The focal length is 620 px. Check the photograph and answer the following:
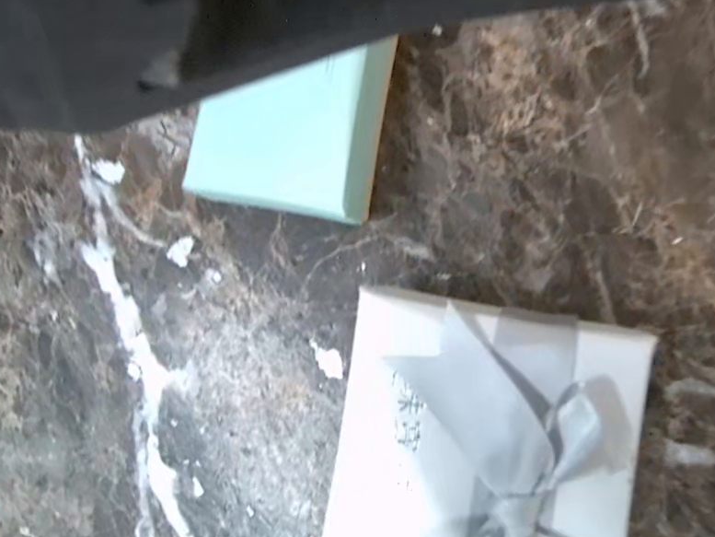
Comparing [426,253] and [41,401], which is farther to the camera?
[41,401]

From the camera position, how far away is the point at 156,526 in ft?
0.707

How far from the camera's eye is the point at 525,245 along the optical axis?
182 mm

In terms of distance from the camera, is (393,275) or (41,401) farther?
(41,401)

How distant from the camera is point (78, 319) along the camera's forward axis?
229 millimetres

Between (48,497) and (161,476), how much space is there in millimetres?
42

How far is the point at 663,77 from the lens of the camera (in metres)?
0.172

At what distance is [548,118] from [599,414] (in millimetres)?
87

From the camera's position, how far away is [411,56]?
0.647 feet

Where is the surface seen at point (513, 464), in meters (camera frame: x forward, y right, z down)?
(0.140, 0.037, 0.042)

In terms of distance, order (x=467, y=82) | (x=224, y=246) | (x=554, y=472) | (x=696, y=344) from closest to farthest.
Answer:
(x=554, y=472) → (x=696, y=344) → (x=467, y=82) → (x=224, y=246)

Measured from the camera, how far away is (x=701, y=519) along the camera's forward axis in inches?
6.42

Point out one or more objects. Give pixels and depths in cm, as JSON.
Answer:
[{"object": "grey ribbon bow", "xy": [485, 480], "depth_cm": 14.2}]

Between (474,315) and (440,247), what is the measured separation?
0.045 m

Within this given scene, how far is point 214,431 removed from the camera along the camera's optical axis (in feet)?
0.692

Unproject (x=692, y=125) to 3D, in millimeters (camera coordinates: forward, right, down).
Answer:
(169, 100, -40)

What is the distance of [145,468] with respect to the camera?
218mm
